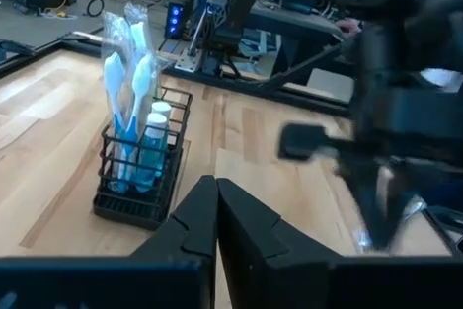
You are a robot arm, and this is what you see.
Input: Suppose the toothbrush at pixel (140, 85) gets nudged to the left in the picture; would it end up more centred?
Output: No
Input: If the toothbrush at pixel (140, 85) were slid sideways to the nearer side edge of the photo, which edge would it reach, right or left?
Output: Left
